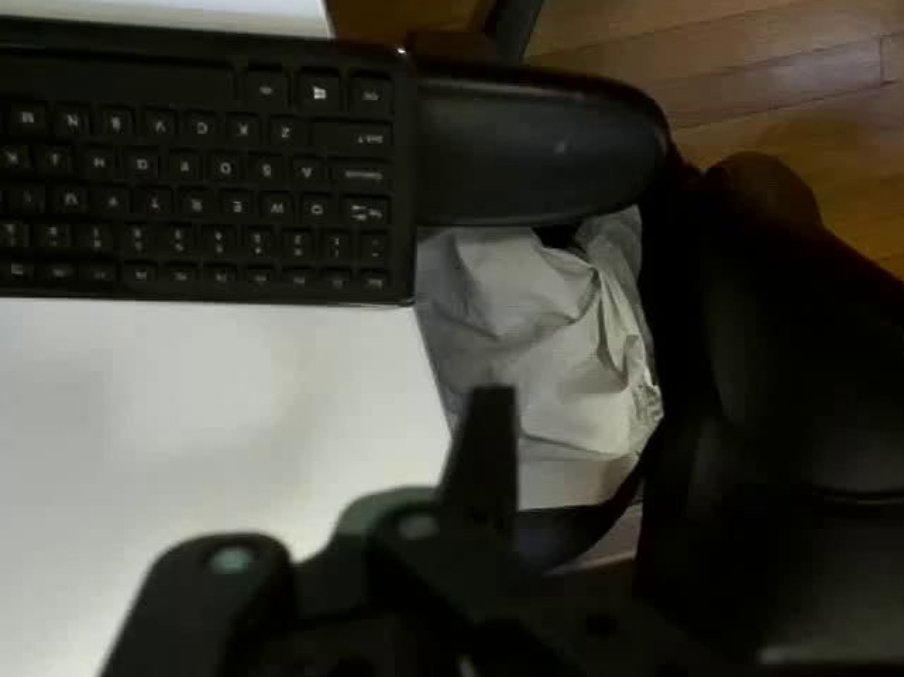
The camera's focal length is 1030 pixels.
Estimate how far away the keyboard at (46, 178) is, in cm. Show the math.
Actual span ≈ 13.4 cm
Endpoints: (43, 297), (51, 22)
Apparent span = √((51 - 43)² + (297 - 22)²) = 275 px
Distance = focal length × actual span / apparent span = 1030 × 13.4 / 275 = 50.2 cm
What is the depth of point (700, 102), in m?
1.345
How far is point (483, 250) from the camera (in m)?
0.752
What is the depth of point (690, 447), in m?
0.856
